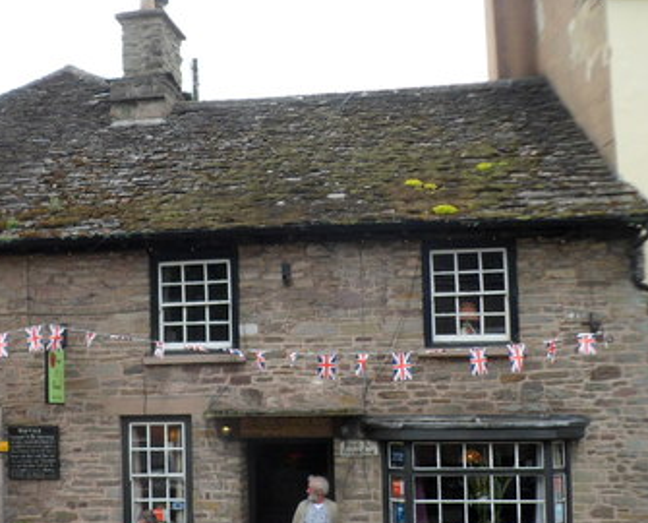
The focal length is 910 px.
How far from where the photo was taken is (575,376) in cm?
1169

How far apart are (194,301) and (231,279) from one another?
609mm

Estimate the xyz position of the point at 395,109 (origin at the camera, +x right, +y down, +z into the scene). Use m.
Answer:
(1.16, -2.50, 15.53)

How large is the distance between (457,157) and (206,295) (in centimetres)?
424

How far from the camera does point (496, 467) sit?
11.6 meters

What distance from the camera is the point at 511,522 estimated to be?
11563 millimetres

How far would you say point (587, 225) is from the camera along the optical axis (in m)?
11.7

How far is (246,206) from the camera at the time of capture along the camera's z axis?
12540 millimetres

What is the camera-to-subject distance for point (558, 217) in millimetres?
11582

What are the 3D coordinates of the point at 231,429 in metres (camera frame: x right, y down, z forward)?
(-1.22, 2.20, 11.75)

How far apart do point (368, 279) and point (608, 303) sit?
2.99 m

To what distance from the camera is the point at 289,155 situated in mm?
14083

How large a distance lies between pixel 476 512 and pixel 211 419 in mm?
3628

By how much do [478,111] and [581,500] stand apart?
6544 mm

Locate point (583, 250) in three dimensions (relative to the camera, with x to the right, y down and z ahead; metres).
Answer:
(3.25, -0.11, 11.88)

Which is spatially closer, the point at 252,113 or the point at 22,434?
the point at 22,434

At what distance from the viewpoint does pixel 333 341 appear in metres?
11.9

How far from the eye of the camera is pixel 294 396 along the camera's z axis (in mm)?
11859

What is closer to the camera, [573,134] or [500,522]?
[500,522]

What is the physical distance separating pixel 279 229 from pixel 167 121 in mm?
4705

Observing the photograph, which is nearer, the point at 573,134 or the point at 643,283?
the point at 643,283
